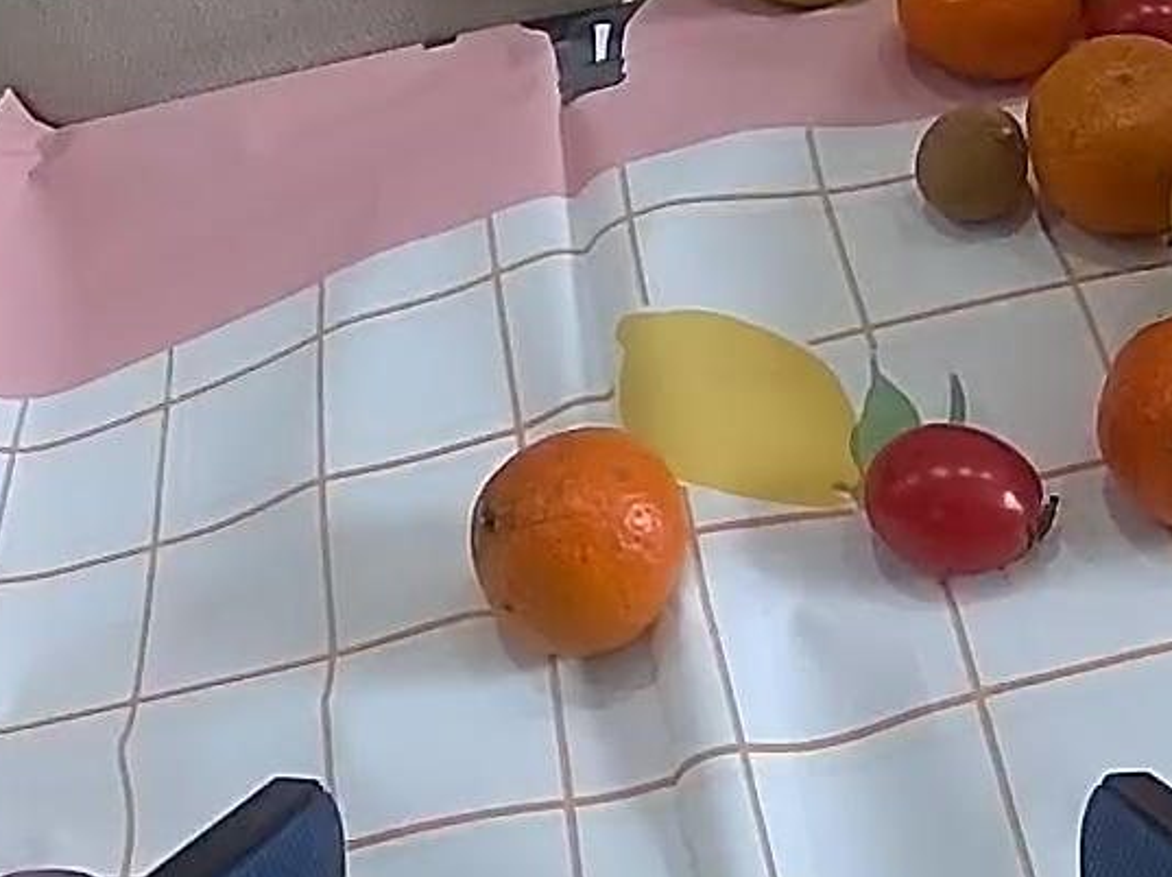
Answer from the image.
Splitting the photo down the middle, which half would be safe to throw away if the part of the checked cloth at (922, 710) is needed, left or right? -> left
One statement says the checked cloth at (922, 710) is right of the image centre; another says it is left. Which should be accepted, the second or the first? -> the first
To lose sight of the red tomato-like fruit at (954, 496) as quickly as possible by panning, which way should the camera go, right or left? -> left
